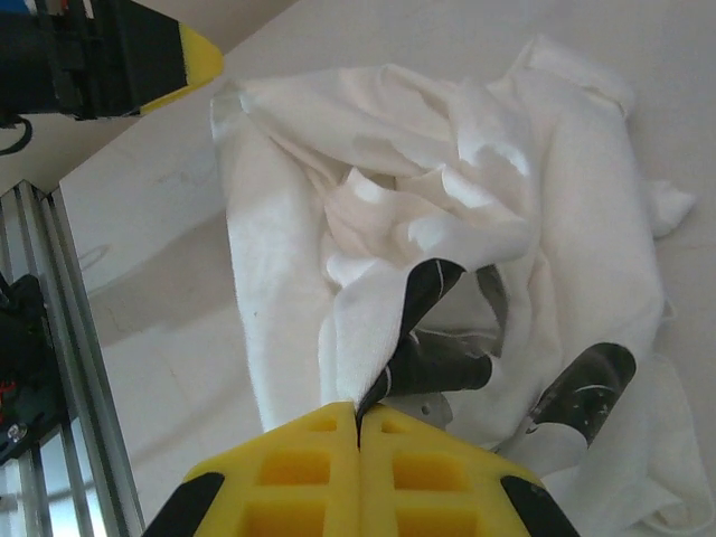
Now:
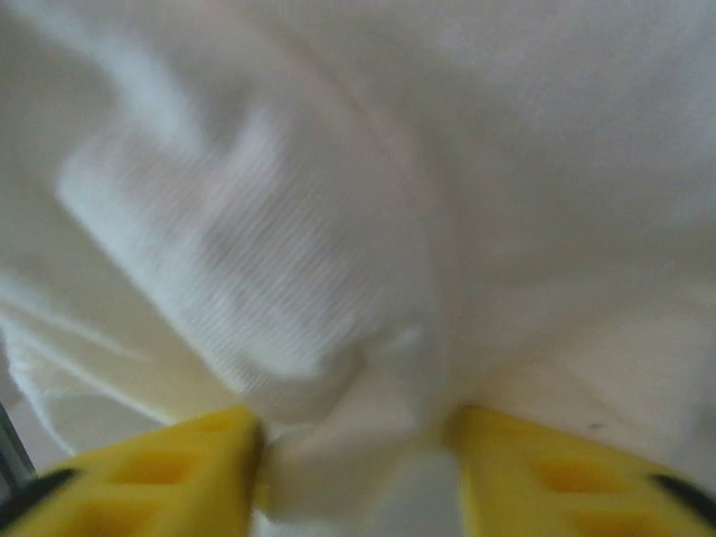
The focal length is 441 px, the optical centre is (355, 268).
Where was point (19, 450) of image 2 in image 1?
[105, 388]
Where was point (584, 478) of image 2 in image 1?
on the gripper
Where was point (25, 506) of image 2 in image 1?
on the gripper
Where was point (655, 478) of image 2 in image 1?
on the gripper
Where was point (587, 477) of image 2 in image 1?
on the gripper
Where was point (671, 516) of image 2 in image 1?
on the gripper
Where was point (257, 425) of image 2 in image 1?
on the gripper
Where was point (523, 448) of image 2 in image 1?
on the gripper
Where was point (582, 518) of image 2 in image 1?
on the gripper
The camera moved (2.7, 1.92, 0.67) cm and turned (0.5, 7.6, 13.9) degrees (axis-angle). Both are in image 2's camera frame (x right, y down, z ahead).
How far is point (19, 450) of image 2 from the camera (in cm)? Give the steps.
In image 1: (105, 388)
Lens distortion: small
Corrected for the turn = (105, 388) rotated by (-0.5, -7.6, -13.9) degrees = (62, 472)
Shift in x = 62 - 19 = 43 px
Pixels from centre = 62 - 355 = -293 px
Depth = (focal length * move right - pixels from centre * move ahead) / shift = (441 * 2.7 - (-293) * 0.67) / 43 = (1190.7 - (-196.31)) / 43 = 1387.01 / 43 = 32.3 cm
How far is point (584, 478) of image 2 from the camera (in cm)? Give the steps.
In image 1: it moves with the camera, so can't triangulate
Depth by eye ≈ 7.0 cm
